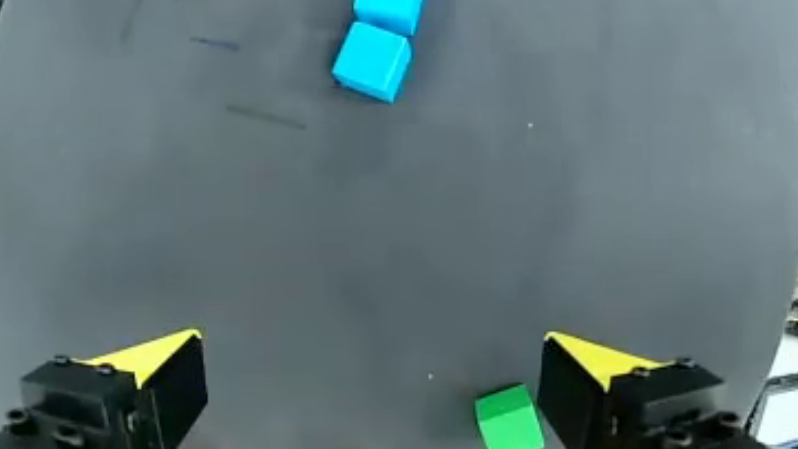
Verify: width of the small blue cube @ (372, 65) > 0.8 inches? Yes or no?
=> yes
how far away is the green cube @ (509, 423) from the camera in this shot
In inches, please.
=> approximately 8.1 inches
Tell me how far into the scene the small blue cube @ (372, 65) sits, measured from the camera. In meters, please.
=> approximately 0.231 meters
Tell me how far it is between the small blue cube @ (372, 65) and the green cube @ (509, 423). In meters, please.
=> approximately 0.198 meters
